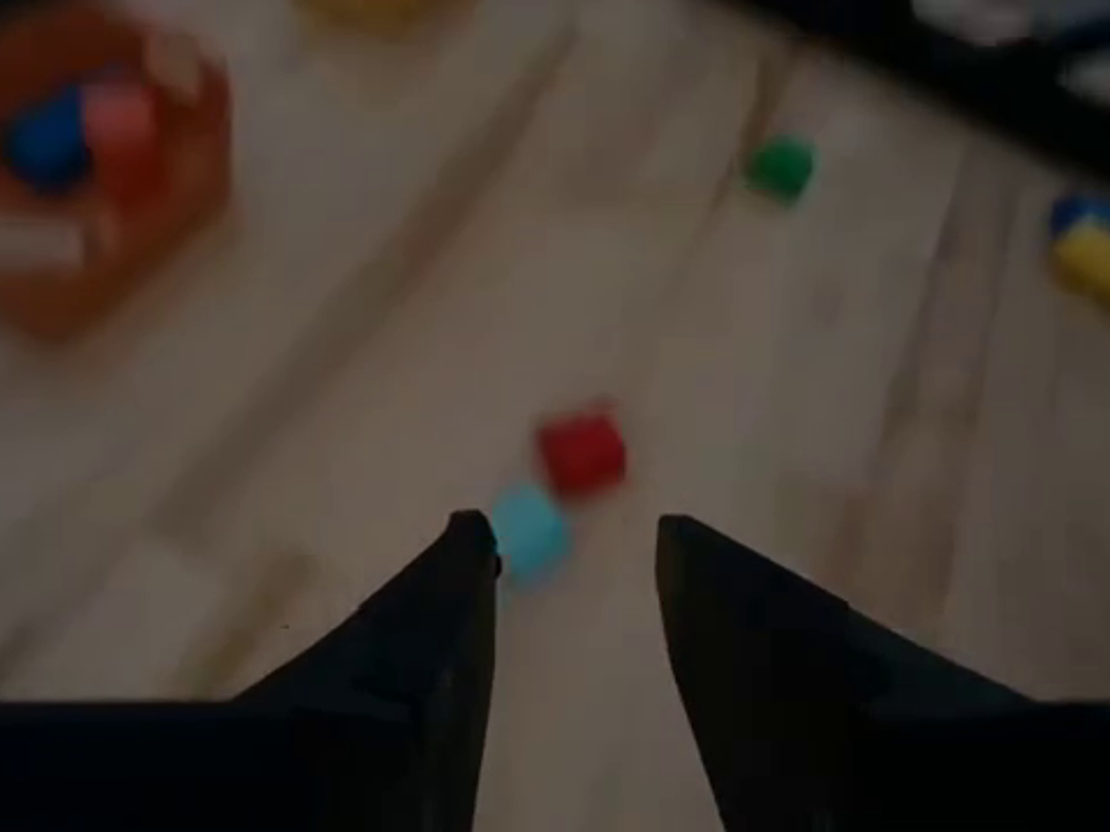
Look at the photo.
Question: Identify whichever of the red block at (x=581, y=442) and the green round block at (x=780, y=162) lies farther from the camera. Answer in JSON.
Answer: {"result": "green round block"}

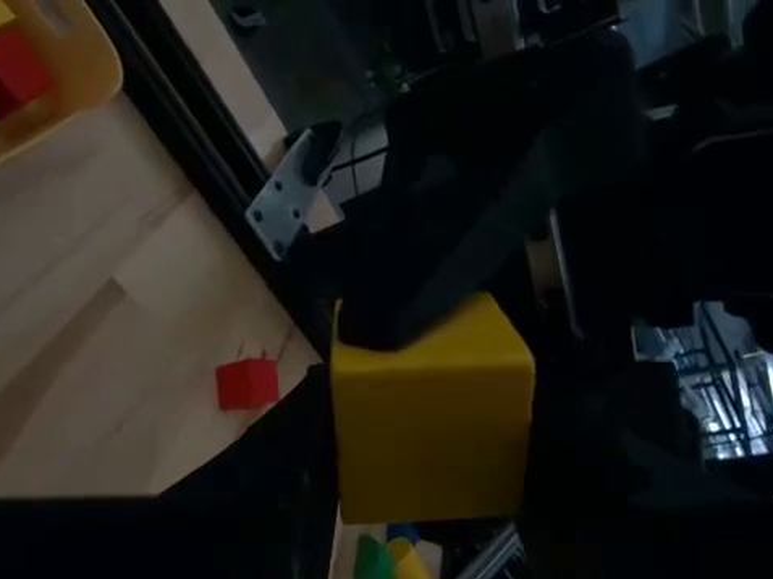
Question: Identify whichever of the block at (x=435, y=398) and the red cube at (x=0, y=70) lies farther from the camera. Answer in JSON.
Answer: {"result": "red cube"}

